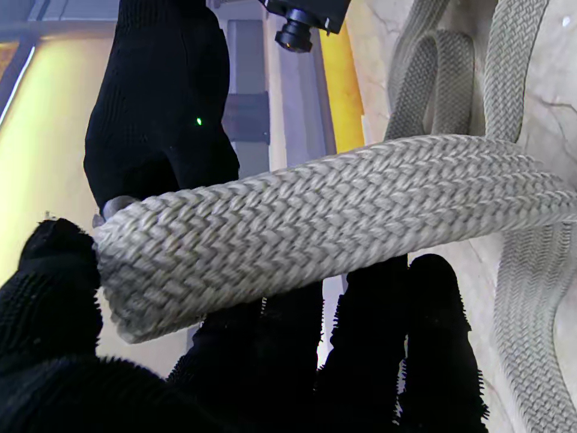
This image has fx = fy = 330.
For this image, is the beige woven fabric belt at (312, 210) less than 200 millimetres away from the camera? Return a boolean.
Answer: True
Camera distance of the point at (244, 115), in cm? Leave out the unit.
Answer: 58.7
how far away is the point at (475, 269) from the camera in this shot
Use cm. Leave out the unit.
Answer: 29.9
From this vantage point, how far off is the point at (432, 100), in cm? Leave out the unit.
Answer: 32.1
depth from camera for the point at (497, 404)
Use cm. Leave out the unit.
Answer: 27.5
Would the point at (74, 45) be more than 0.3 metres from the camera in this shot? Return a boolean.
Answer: True
